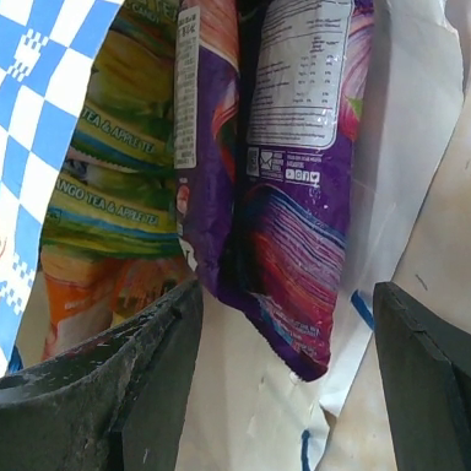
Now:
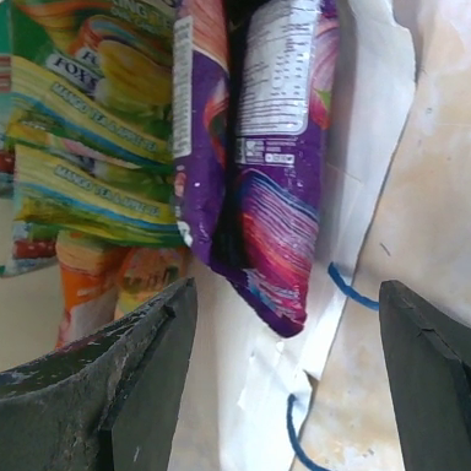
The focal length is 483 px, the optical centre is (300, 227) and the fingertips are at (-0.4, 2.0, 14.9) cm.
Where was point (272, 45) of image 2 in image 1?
[295, 43]
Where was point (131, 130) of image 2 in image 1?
[127, 130]
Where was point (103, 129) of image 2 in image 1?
[96, 130]
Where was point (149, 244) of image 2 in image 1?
[145, 255]
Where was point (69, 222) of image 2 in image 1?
[58, 235]
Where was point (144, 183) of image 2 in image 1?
[141, 189]
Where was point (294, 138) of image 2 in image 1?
[320, 153]
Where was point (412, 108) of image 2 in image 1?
[459, 123]
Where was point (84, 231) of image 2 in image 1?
[74, 244]
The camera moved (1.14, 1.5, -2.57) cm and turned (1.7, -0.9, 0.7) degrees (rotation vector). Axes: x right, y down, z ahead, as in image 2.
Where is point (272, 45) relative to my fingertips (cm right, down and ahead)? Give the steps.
Match in image 1: (295, 43)
Lens distortion: small
Corrected for the turn = (295, 43) rotated by (-1.7, 0.9, -0.7) degrees = (300, 59)
Parallax in x = 300 - 272 = 28 px
Pixels from centre = 300 - 300 = 0 px
Depth = (focal length * move right - pixels from centre * move ahead) / parallax = (483 * 1.14 - 0 * (-2.57)) / 28 = (550.62 - 0) / 28 = 550.62 / 28 = 19.7 cm
Right of the camera = (x - centre x) * depth / focal length = (272 - 300) * 19.7 / 483 = -1.1 cm
Down from the camera = (y - centre y) * depth / focal length = (45 - 227) * 19.7 / 483 = -7.4 cm
From the fingertips = (right, down, depth) - fingertips = (-1.1, -7.4, 19.7) - (-0.4, 2.0, 14.9) = (-0.7, -9.4, 4.8) cm
If I closed now, would that point be between the fingertips? no
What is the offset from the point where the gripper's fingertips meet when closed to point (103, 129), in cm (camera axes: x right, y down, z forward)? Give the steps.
Match in image 1: (96, 130)
Lens distortion: small
Corrected for the turn = (96, 130) rotated by (-1.7, 0.9, -0.7) degrees = (105, 148)
Parallax in y = 148 - 129 = 19 px
Pixels from centre = 148 - 227 = -79 px
Depth = (focal length * move down - pixels from centre * move ahead) / parallax = (483 * 1.5 - (-79) * (-2.57)) / 19 = (724.5 - 203.03) / 19 = 521.47 / 19 = 27.4 cm
Right of the camera = (x - centre x) * depth / focal length = (103 - 300) * 27.4 / 483 = -11.2 cm
Down from the camera = (y - centre y) * depth / focal length = (129 - 227) * 27.4 / 483 = -5.6 cm
From the fingertips = (right, down, depth) - fingertips = (-11.2, -5.6, 27.4) - (-0.4, 2.0, 14.9) = (-10.8, -7.6, 12.5) cm
If I closed now, would that point be between the fingertips? no
